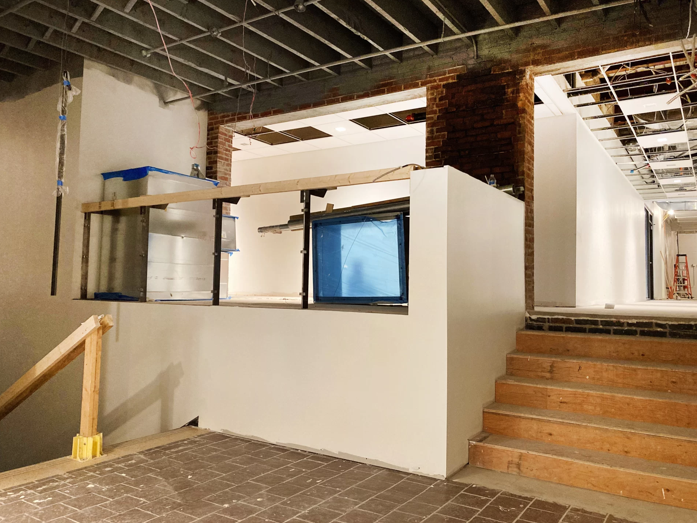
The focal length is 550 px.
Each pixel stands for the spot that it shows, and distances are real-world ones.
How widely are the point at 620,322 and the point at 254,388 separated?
2.78 metres

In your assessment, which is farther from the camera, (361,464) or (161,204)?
(161,204)

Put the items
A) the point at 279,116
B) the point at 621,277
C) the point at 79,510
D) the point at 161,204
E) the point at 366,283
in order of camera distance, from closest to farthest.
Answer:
1. the point at 79,510
2. the point at 366,283
3. the point at 161,204
4. the point at 279,116
5. the point at 621,277

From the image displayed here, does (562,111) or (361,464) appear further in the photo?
(562,111)

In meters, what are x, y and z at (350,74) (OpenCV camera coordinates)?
(0.03, -2.11, 6.21)

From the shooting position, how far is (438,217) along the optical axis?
3.22 metres

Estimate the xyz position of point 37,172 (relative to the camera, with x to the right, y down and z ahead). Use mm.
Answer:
(-3361, -963, 5934)

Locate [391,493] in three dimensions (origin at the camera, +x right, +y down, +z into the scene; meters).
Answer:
(0.22, 1.22, 2.88)

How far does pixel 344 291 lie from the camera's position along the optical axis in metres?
4.21

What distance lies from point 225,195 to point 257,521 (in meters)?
2.43

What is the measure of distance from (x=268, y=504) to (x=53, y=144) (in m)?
4.88

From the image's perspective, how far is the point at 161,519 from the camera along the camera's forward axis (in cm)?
250

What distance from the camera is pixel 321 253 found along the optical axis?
170 inches

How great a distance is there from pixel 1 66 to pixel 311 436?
211 inches

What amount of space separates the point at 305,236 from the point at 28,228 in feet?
12.2

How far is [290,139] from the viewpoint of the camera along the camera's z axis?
8979 millimetres

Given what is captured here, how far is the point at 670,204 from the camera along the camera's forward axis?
594 inches

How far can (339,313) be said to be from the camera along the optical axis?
360 cm

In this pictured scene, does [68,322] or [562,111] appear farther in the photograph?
[562,111]

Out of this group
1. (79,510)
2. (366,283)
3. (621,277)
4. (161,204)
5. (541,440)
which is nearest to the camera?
(79,510)

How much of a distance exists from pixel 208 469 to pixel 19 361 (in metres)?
3.68

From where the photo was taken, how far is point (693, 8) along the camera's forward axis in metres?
4.45

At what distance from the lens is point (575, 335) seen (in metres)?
4.07
